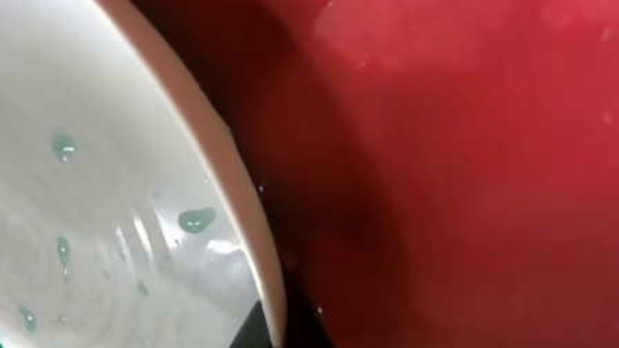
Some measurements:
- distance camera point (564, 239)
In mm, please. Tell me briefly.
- Seen from the camera, point (564, 239) lies at a depth of 72mm.
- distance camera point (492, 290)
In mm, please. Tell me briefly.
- Seen from the camera, point (492, 290) lies at a depth of 80mm.
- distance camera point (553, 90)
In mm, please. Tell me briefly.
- Seen from the camera, point (553, 90) lies at a depth of 65mm.
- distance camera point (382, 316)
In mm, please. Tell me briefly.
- Seen from the camera, point (382, 316) lies at a depth of 90mm.
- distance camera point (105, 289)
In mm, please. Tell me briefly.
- Seen from the camera, point (105, 289) lies at a depth of 115mm.
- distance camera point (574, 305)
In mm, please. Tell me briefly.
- Seen from the camera, point (574, 305) lies at a depth of 76mm.
